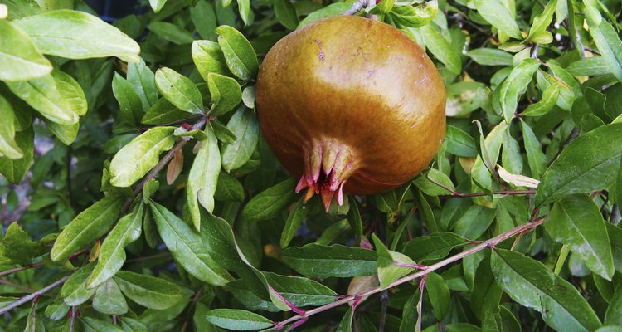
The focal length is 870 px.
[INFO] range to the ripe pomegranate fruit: 14.5 inches.
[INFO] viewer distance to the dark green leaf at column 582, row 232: 14.2 inches.
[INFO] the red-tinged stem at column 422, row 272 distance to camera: 15.1 inches.
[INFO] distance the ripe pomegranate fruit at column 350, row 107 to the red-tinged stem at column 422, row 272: 3.2 inches.
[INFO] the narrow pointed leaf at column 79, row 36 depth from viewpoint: 14.0 inches.
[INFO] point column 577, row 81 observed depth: 18.1 inches.
